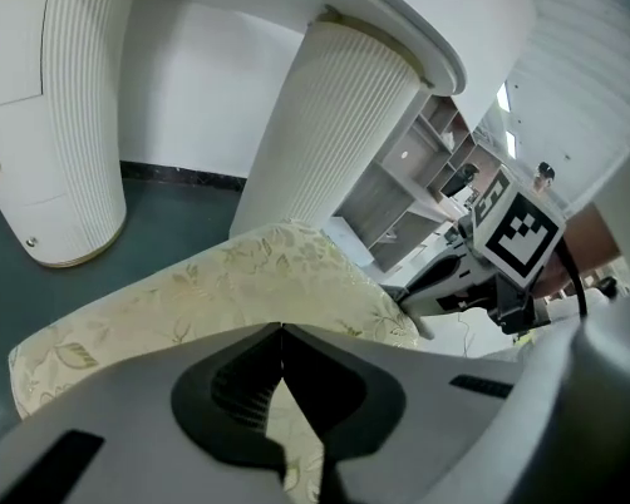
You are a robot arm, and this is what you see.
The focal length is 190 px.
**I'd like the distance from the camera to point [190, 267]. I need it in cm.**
13.0 cm.

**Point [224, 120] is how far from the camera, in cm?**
58.8 cm.

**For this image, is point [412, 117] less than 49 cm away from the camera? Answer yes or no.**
No.

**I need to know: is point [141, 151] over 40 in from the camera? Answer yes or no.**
No.

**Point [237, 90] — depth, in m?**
0.519 m.

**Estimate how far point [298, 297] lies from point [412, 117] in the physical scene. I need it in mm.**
1109 mm.

